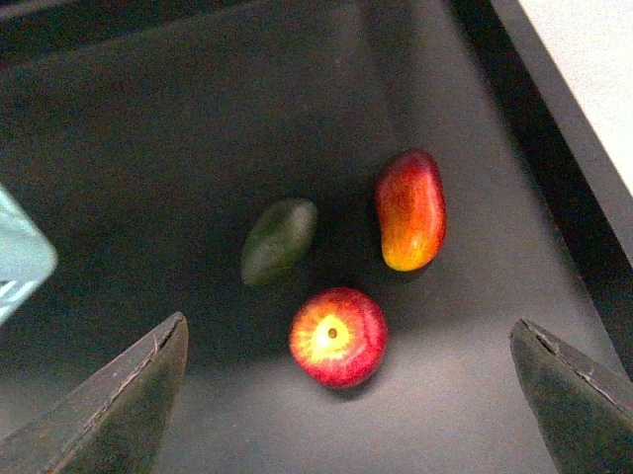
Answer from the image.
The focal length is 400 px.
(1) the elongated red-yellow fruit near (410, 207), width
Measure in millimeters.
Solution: I'd estimate 61 millimeters.
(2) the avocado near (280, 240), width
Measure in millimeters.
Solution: I'd estimate 52 millimeters.
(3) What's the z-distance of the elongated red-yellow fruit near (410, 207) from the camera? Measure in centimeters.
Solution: Depth: 35.2 centimeters.
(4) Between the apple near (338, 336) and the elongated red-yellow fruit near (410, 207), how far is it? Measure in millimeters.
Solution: Best guess: 133 millimeters.
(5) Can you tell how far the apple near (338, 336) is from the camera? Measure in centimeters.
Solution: I'd say 30.2 centimeters.
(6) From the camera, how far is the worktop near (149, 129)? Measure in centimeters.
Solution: Roughly 50.6 centimeters from the viewpoint.
